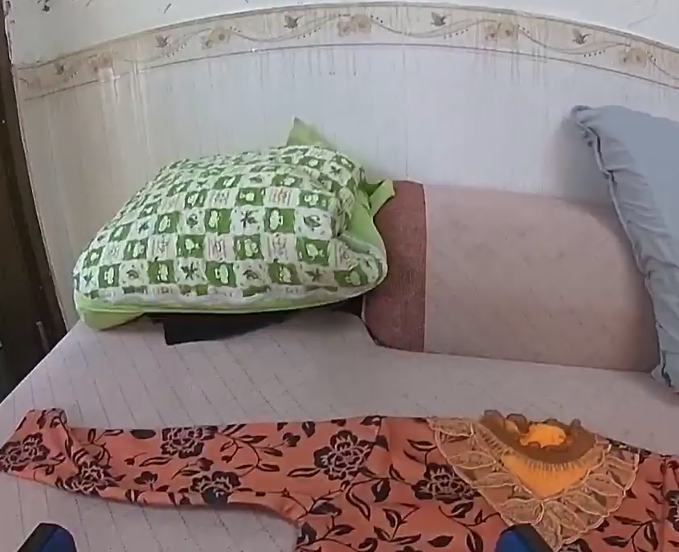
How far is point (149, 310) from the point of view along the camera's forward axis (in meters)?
0.735

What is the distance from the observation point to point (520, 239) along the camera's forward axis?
0.795 meters

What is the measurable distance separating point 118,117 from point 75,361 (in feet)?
2.154

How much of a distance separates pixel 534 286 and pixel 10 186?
116.3 cm

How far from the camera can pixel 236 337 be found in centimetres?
76.8

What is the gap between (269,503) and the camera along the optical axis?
0.430 m

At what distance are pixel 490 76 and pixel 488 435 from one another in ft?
2.403

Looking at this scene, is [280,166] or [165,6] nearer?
[280,166]

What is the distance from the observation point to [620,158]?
0.782 m

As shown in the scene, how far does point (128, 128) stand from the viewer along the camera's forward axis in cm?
108.7

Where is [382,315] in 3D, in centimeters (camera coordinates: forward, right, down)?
(81.9, 7.1, 6.4)

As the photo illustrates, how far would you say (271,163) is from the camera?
2.599 ft

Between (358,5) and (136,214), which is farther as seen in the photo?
(358,5)

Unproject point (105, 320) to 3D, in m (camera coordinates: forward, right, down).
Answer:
(0.760, -0.390, 0.064)

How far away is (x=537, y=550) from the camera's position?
3.54 inches

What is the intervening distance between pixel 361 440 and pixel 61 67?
114.7cm

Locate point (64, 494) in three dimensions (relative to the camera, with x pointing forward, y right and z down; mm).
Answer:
(450, -309, 235)

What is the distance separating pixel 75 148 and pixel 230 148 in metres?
0.431

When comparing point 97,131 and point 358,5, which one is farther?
point 97,131

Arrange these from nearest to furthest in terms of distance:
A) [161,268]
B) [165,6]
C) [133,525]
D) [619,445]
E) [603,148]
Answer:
[133,525] → [619,445] → [161,268] → [603,148] → [165,6]

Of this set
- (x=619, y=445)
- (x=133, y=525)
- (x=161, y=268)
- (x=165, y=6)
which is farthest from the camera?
(x=165, y=6)

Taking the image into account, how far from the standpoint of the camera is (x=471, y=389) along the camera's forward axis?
2.238 feet

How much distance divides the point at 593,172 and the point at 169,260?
873 mm
